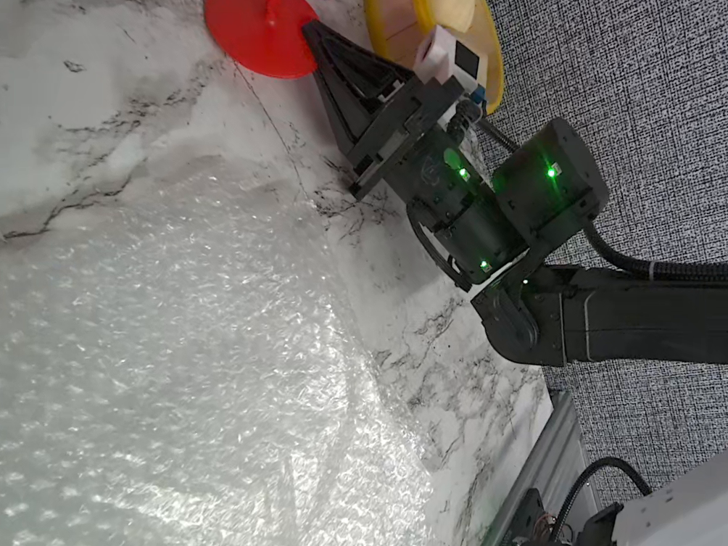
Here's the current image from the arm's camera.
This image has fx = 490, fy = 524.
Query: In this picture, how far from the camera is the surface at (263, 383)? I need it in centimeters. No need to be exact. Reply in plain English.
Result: Seen from the camera, the surface at (263, 383) lies at a depth of 30 cm.
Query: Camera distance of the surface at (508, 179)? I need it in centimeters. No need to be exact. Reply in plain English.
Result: The distance from the camera to the surface at (508, 179) comes out to 32 cm.
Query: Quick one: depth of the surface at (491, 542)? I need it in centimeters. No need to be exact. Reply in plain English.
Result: From the viewpoint of this photo, the surface at (491, 542) is 46 cm away.
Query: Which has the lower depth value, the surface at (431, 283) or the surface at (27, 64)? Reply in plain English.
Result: For the surface at (431, 283) versus the surface at (27, 64), closer to the camera is the surface at (27, 64).
